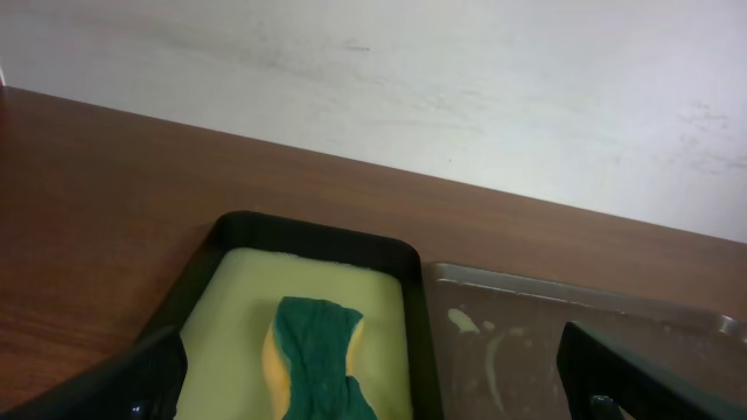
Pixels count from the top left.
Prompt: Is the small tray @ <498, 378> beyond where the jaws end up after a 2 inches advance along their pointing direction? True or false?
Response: True

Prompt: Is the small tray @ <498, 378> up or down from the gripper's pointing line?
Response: Down

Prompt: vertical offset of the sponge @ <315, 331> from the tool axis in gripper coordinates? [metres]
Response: Down 0.123 metres

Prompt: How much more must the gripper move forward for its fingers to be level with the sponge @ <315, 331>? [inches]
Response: About 5.2 inches

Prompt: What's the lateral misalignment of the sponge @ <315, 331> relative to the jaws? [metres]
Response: Left 0.041 metres

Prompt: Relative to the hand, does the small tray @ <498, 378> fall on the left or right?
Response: Right

